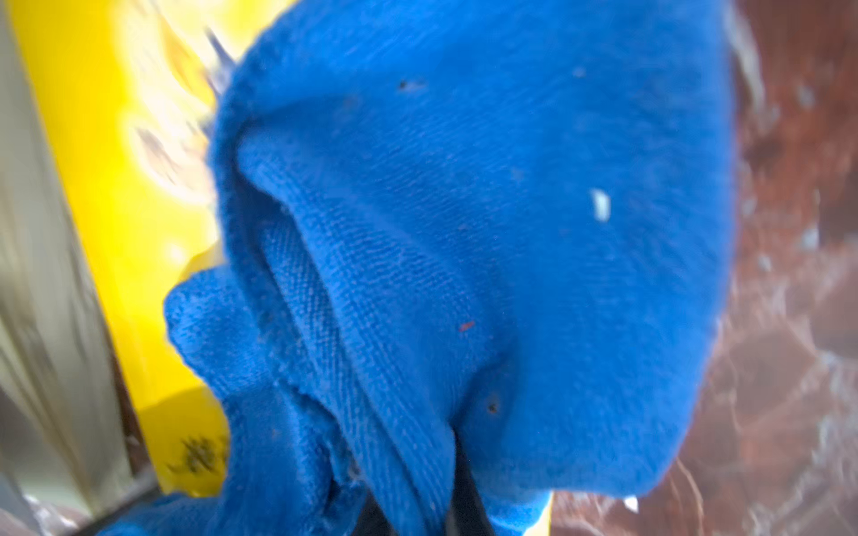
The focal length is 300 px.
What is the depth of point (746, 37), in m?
0.081
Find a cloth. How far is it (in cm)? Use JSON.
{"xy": [464, 186], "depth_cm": 7.1}
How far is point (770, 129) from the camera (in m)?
0.087
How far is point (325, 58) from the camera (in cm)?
6.5
